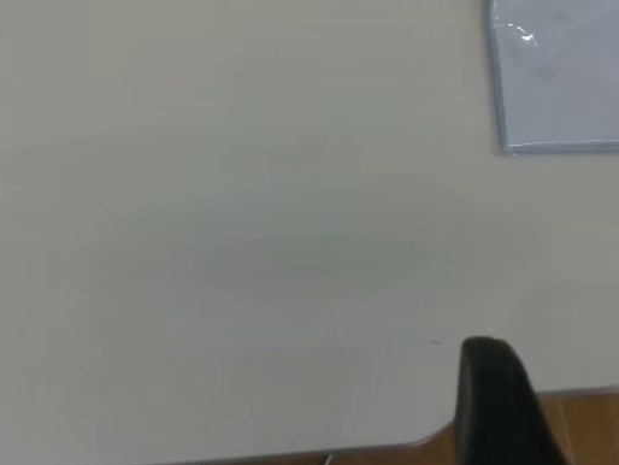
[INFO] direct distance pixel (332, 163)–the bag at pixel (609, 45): 239 millimetres
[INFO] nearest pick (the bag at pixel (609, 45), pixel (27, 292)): Pixel (27, 292)
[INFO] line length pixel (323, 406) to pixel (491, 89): 268 millimetres
